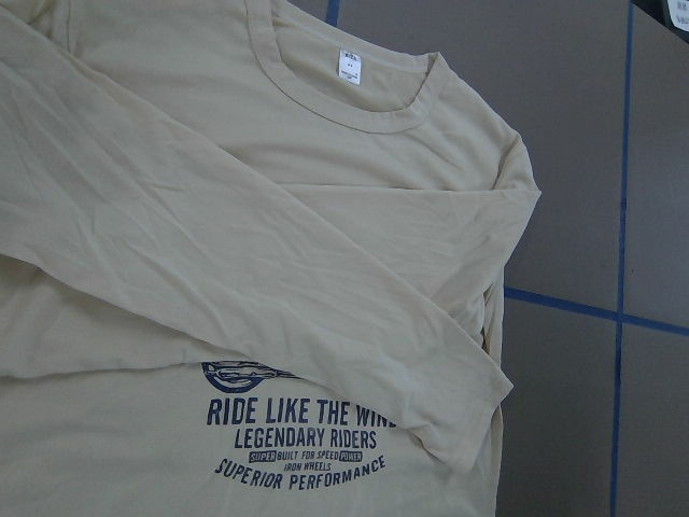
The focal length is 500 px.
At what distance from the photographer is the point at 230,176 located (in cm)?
34.7

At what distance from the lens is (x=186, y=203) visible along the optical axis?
0.330 metres

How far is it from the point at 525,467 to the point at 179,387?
333 mm

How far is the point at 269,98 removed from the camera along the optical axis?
0.370m

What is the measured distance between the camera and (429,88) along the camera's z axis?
44.9 cm

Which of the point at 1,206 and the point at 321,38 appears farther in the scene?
the point at 321,38

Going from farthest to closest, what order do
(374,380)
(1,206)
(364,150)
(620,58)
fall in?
(620,58) → (364,150) → (374,380) → (1,206)

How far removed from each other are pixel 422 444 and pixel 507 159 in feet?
0.894

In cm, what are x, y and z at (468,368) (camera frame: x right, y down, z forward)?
(10.9, 9.5, 44.3)

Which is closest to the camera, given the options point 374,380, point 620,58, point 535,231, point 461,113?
point 374,380

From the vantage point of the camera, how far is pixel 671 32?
0.680 meters

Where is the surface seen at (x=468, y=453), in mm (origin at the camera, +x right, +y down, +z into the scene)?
(106, 165, 428)

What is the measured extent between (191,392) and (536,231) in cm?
36.3

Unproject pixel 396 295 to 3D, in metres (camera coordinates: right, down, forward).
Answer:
(0.041, 0.027, 0.402)

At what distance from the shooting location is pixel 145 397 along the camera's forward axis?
30.8cm

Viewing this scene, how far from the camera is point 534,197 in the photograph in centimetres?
48.0

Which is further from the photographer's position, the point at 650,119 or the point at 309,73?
the point at 650,119

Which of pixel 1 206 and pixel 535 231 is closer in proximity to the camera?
pixel 1 206

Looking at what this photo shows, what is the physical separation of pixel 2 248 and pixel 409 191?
291mm

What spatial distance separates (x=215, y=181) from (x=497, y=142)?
11.02 inches

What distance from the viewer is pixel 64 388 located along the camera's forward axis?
287 mm

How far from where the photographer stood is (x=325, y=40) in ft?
1.306

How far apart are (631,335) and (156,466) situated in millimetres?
515
